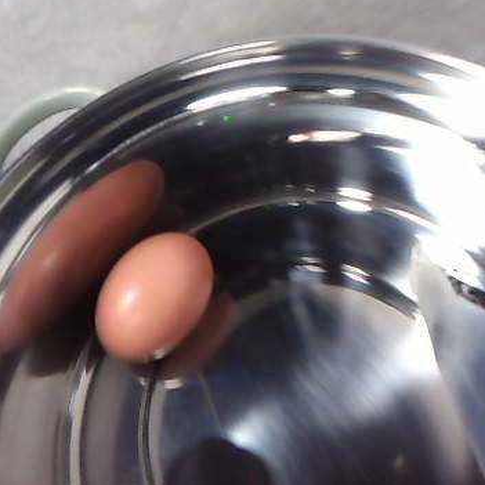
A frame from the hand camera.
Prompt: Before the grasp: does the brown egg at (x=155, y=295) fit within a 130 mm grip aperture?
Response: Yes.

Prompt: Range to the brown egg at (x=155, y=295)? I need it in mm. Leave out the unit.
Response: 234

